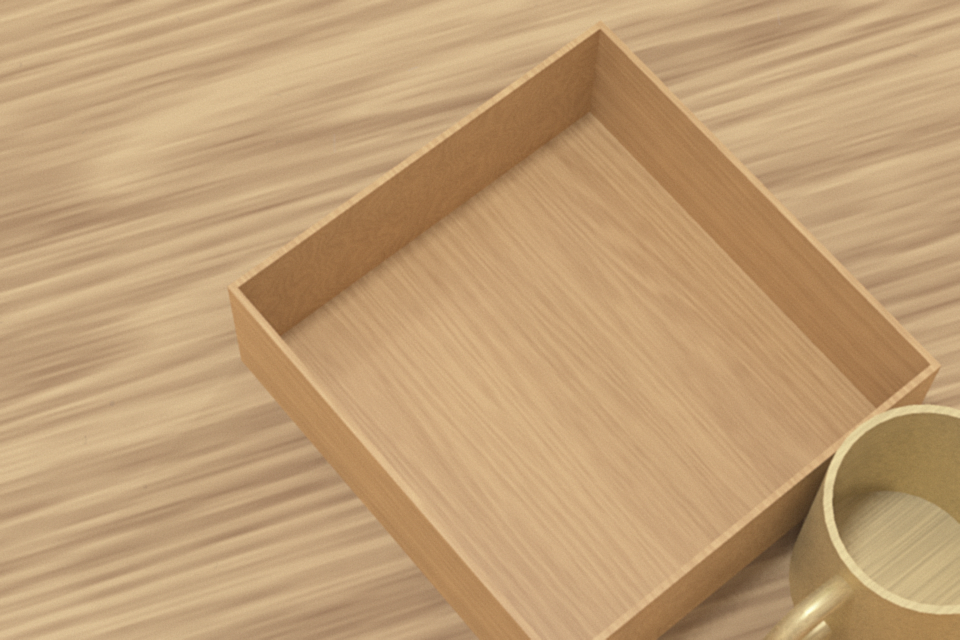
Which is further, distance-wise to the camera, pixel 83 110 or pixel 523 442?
pixel 83 110

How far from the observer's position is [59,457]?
2.910ft

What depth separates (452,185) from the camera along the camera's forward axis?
0.911 m

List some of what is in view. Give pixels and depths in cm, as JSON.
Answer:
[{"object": "bin", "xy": [574, 354], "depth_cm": 90.6}]

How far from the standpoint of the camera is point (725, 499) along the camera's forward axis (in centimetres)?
88.2

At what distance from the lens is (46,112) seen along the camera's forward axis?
3.119 ft

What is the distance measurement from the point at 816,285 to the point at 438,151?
15.4cm

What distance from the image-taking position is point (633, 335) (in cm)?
91.0

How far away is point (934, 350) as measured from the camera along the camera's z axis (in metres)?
0.913

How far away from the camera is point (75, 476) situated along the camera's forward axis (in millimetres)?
884

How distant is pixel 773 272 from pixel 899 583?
131 mm

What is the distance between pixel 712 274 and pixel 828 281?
70 mm

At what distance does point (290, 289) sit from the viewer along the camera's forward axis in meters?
0.878

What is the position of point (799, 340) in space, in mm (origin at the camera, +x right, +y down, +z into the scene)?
(128, 8, 911)

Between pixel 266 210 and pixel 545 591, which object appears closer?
pixel 545 591

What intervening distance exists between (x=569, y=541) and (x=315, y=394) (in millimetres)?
118

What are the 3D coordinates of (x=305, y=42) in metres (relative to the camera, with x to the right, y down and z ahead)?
(-0.074, -0.118, 0.967)
